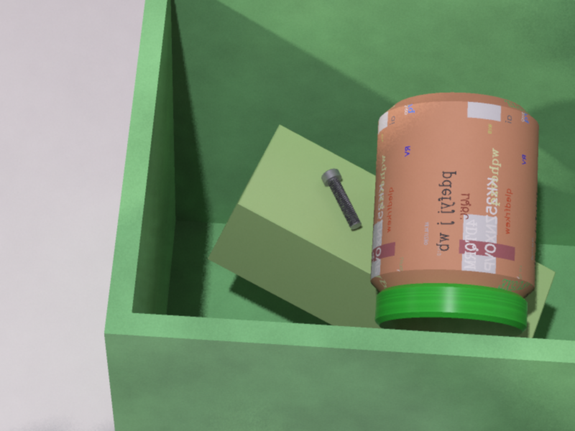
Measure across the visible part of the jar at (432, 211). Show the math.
Physical size ~ 7.3 cm
Endpoints: (374, 208), (536, 217)
Size in pixels = sqrt((536 - 374)**2 + (217 - 208)**2) = 162 px
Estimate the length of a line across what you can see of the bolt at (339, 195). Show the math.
Physical size ~ 3.2 cm
Endpoints: (327, 170), (356, 228)
Size in pixels = sqrt((356 - 327)**2 + (228 - 170)**2) = 65 px
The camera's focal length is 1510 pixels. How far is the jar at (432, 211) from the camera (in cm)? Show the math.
Depth = focal length * physical size / size in pixels = 1510 * 7.3 / 162 = 68.0 cm
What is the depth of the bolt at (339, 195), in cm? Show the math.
Depth = focal length * physical size / size in pixels = 1510 * 3.2 / 65 = 74.3 cm
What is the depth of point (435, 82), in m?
0.761
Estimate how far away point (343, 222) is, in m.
0.726
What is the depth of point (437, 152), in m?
0.661
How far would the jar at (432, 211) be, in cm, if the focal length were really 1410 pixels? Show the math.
Depth = focal length * physical size / size in pixels = 1410 * 7.3 / 162 = 63.5 cm
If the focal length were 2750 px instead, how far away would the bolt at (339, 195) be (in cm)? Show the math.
Depth = focal length * physical size / size in pixels = 2750 * 3.2 / 65 = 135.4 cm
